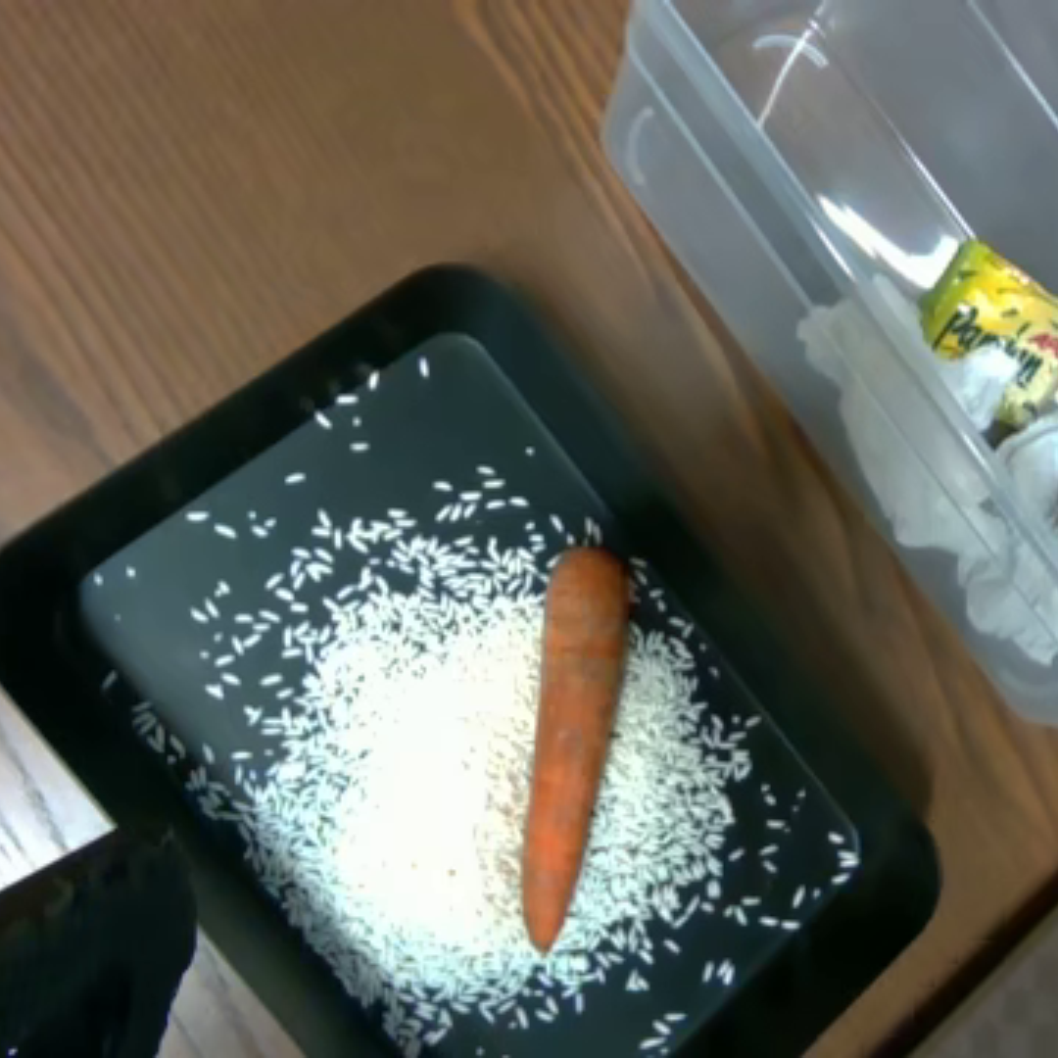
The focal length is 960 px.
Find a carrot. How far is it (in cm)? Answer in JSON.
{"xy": [586, 601], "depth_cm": 31.1}
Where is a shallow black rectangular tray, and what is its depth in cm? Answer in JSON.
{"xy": [45, 636], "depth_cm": 29.1}
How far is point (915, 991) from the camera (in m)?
0.353
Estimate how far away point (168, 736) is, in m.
0.301
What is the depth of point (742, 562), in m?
0.356
